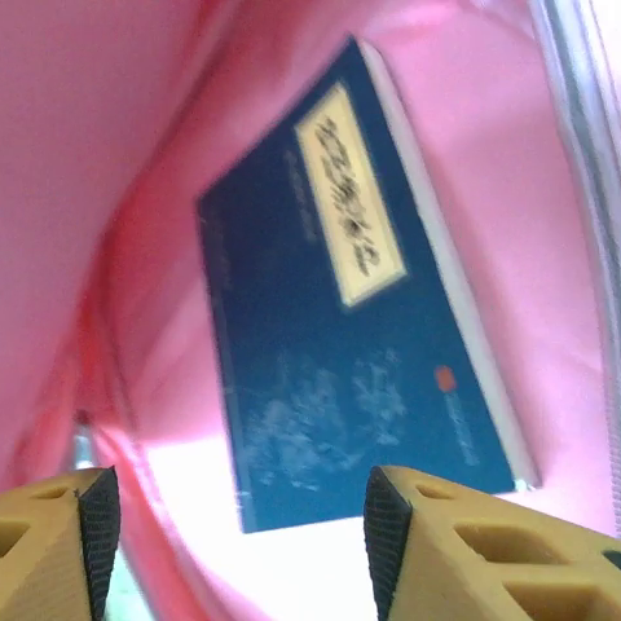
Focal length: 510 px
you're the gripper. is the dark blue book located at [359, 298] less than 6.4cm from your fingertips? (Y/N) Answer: N.
